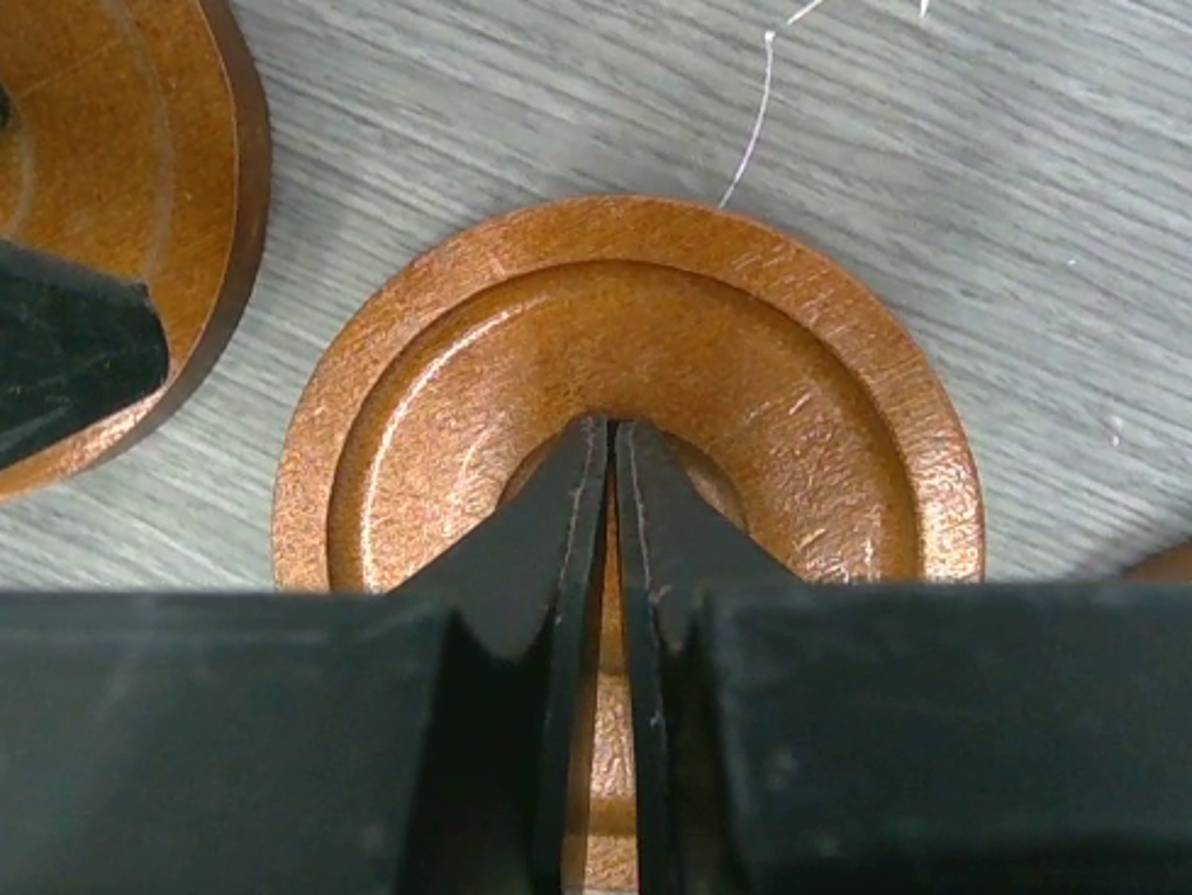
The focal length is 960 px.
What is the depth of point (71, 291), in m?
0.100
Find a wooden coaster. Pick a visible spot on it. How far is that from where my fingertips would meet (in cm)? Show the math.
Where the fingertips would meet: pixel (609, 435), depth ≈ 14.9 cm
Wooden coaster: pixel (693, 320), depth ≈ 14.4 cm
Ahead = object depth − fingertip depth = 14.4 − 14.9 = -0.5 cm
Right of the fingertips ≈ 1.3 cm
Down from the fingertips ≈ -1.8 cm
Distance = √(ahead² + right² + down²) = √((-0.5)² + 1.3² + (-1.8)²) = 2.3 cm
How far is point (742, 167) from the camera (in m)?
0.150
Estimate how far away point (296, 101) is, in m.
0.153
